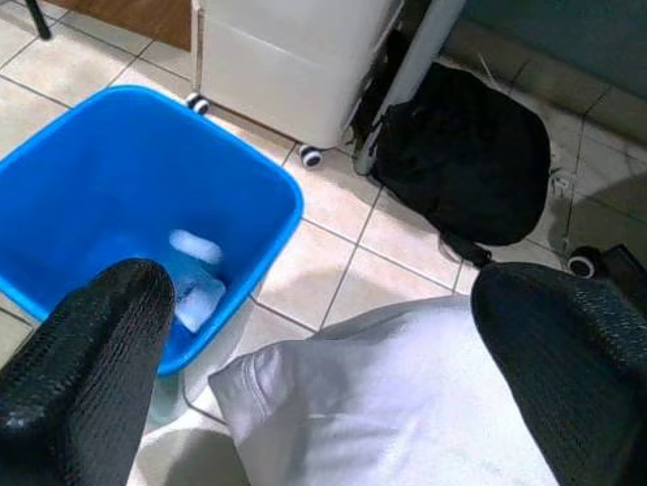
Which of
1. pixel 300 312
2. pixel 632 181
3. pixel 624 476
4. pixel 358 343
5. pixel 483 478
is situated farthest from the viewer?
pixel 632 181

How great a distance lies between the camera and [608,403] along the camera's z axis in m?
0.068

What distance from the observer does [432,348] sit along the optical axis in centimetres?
33.4

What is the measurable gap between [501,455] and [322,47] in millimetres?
646

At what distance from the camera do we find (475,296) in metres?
0.108

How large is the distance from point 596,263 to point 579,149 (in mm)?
327

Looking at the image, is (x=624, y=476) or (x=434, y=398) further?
(x=434, y=398)

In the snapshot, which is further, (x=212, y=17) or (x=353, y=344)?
(x=212, y=17)

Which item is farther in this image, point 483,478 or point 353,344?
point 353,344

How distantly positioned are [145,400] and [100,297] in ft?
0.068

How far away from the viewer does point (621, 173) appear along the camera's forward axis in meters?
1.141

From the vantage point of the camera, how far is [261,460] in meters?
0.386

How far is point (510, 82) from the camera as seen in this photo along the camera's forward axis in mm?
1198

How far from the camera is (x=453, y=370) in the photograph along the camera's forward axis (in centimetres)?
32.5

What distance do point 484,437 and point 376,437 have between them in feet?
0.202

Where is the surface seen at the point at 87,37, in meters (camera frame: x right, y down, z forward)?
(-0.475, -0.415, 1.041)

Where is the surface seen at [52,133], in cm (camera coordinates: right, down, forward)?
(-25.5, -10.3, 48.4)

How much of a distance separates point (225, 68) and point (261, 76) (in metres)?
0.068

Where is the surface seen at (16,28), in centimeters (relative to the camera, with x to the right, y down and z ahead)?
(-60.7, -42.5, 101.2)

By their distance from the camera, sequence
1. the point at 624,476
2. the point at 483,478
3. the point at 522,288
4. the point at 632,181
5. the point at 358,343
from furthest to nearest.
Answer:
the point at 632,181 → the point at 358,343 → the point at 483,478 → the point at 522,288 → the point at 624,476

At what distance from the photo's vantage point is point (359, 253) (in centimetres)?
90.4

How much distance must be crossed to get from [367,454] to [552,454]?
9.29 inches

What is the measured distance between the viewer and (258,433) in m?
0.404
